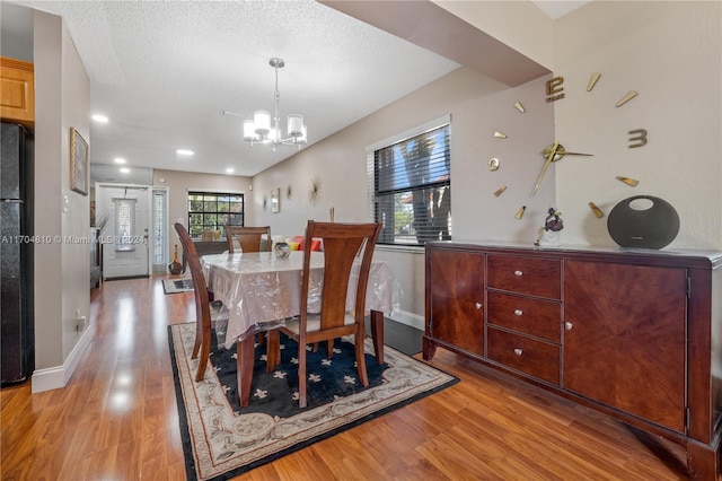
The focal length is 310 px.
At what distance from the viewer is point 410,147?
3.46m

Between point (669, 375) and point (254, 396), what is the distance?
205 centimetres

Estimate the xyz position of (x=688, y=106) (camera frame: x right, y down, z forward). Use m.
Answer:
(1.73, -0.70, 1.65)

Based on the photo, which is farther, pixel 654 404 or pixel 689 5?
pixel 689 5

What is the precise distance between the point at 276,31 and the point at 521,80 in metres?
1.84

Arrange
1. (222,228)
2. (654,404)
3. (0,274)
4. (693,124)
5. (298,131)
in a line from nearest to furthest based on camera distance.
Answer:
1. (654,404)
2. (693,124)
3. (0,274)
4. (298,131)
5. (222,228)

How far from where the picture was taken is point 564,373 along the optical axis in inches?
65.6

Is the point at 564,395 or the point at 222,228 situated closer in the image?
the point at 564,395

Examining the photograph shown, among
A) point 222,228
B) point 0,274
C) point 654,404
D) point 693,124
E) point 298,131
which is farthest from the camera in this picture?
point 222,228

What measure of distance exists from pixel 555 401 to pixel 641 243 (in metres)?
1.02

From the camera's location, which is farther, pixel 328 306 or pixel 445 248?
pixel 445 248

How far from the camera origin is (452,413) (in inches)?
68.2

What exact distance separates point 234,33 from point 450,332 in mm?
2682

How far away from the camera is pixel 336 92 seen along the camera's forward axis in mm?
3287

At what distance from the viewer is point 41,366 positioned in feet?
6.45

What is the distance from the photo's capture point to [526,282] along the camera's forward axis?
1.82 meters

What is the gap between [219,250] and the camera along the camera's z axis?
5.63 m

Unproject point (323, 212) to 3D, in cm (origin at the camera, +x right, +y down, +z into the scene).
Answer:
(-61, -44, 502)

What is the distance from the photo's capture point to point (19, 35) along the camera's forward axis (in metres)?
2.33

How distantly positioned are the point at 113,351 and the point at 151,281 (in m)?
4.17

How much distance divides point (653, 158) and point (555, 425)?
1.56 meters

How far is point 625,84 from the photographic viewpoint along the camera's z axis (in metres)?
1.88

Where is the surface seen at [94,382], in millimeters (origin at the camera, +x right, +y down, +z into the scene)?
(-1762, 935, 2066)
